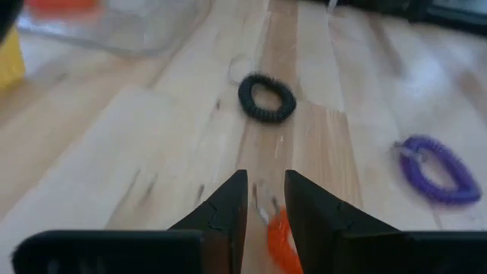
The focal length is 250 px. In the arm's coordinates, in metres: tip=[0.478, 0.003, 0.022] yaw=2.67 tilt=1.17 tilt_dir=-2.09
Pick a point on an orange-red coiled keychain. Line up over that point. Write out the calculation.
Orange-red coiled keychain: at (283, 253)
Where the gripper would land: (258, 216)
Error right in the picture ≈ 0.010 m
Error up in the picture ≈ -0.021 m
Picture right, in the arm's axes = (cos(yaw), sin(yaw)) = (cos(2.67), sin(2.67)) = (-0.891, 0.454)
Picture up, in the arm's axes = (-sin(yaw), cos(yaw)) = (-0.454, -0.891)
Move = error right × picture right + error up × picture up = 0.010 × (-0.891, 0.454) + (-0.021) × (-0.454, -0.891) = (0.001, 0.023) m
New position = tip + move = (0.478, 0.003) + (0.001, 0.023) = (0.479, 0.026) m
Distance to move = √(0.001² + 0.023²) = 0.023 m
Lined up before moving (within 0.02 m)? 0.023 ≥ 0.02, so no
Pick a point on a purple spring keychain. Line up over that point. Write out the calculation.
Purple spring keychain: at (464, 195)
Where the gripper would land: (258, 216)
Error right in the picture ≈ 0.130 m
Error up in the picture ≈ 0.021 m
Picture right, in the arm's axes = (cos(yaw), sin(yaw)) = (cos(2.67), sin(2.67)) = (-0.891, 0.454)
Picture up, in the arm's axes = (-sin(yaw), cos(yaw)) = (-0.454, -0.891)
Move = error right × picture right + error up × picture up = 0.130 × (-0.891, 0.454) + 0.021 × (-0.454, -0.891) = (-0.125, 0.040) m
New position = tip + move = (0.478, 0.003) + (-0.125, 0.040) = (0.353, 0.043) m
Distance to move = √((-0.125)² + 0.040²) = 0.131 m
Lined up before moving (within 0.02 m)? 0.131 ≥ 0.02, so no
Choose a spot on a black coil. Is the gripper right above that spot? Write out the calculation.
Black coil: at (266, 115)
Where the gripper would land: (258, 216)
Error right in the picture ≈ 0.007 m
Error up in the picture ≈ 0.074 m
Picture right, in the arm's axes = (cos(yaw), sin(yaw)) = (cos(2.67), sin(2.67)) = (-0.891, 0.454)
Picture up, in the arm's axes = (-sin(yaw), cos(yaw)) = (-0.454, -0.891)
Move = error right × picture right + error up × picture up = 0.007 × (-0.891, 0.454) + 0.074 × (-0.454, -0.891) = (-0.040, -0.063) m
New position = tip + move = (0.478, 0.003) + (-0.040, -0.063) = (0.438, -0.060) m
Distance to move = √((-0.040)² + (-0.063)²) = 0.075 m
Lined up (within 0.02 m)? 0.075 ≥ 0.02, so no
